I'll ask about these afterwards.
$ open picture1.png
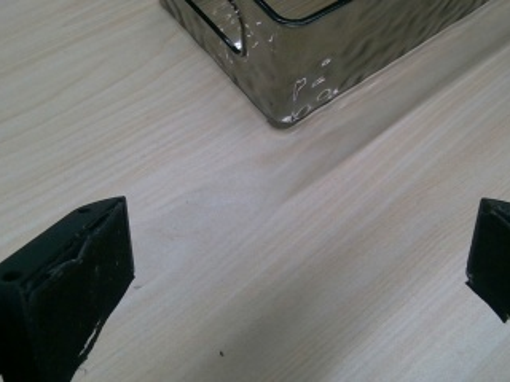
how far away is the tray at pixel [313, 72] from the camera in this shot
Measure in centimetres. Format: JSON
{"value_cm": 17.9}
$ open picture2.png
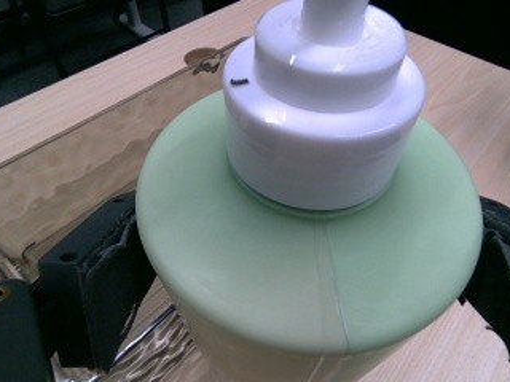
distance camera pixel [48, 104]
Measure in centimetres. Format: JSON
{"value_cm": 38.3}
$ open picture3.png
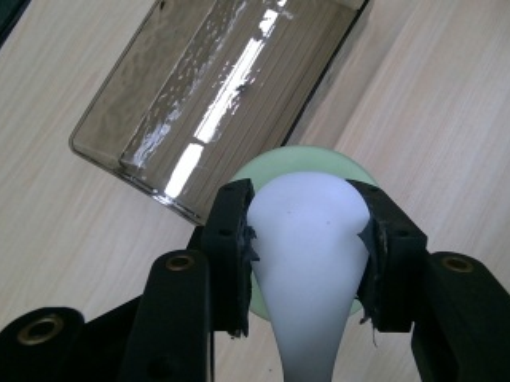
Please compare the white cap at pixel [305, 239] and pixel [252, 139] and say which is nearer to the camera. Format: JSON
{"value": "white cap at pixel [305, 239]"}
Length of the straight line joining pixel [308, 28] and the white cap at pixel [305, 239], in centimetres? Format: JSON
{"value_cm": 31.8}
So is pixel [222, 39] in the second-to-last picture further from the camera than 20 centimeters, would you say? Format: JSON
{"value": true}
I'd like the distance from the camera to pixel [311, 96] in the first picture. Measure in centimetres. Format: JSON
{"value_cm": 19.8}
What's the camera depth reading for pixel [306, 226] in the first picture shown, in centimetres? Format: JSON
{"value_cm": 18.3}
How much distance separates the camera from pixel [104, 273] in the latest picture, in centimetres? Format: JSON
{"value_cm": 34.6}
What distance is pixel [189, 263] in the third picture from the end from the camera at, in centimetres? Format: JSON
{"value_cm": 17.7}
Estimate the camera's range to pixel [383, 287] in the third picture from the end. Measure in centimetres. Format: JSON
{"value_cm": 16.9}
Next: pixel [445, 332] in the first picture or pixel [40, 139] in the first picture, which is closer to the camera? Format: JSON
{"value": "pixel [445, 332] in the first picture"}
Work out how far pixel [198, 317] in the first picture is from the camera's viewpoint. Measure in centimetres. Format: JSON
{"value_cm": 16.6}
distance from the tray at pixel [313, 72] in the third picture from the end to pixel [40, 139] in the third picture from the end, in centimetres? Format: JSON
{"value_cm": 16.4}
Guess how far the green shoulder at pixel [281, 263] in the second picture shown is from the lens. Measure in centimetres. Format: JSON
{"value_cm": 6.4}
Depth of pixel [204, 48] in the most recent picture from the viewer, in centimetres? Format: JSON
{"value_cm": 35.8}
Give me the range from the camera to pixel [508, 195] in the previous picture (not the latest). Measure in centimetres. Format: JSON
{"value_cm": 30.5}
